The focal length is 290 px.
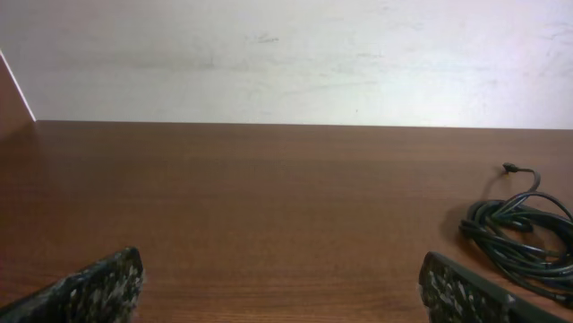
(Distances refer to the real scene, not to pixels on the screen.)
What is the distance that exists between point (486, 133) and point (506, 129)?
0.06 m

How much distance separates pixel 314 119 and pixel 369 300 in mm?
412

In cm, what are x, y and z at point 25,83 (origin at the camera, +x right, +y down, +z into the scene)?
(-53.1, -15.8, 58.4)

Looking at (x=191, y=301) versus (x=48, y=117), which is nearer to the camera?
(x=191, y=301)

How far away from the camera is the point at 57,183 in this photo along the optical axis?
0.43m

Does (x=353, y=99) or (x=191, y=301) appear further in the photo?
(x=353, y=99)

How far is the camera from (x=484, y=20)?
1.712 feet

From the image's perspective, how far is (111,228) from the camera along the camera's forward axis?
35.0cm

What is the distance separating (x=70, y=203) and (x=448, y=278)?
1.509ft

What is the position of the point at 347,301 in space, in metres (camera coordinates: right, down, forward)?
(0.057, 0.131, 0.273)

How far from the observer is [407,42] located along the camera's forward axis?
1.781 ft

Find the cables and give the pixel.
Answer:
(519,235)

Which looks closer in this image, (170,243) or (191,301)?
(191,301)

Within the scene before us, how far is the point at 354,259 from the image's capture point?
1.035 feet

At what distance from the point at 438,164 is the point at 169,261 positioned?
1.430 ft

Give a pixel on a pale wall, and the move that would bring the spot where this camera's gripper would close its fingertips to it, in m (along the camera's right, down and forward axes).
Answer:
(286, 54), offset (0.000, -0.240, 0.461)

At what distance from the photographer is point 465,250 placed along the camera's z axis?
328 mm

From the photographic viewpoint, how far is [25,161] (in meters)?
0.48

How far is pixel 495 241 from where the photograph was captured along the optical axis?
302mm
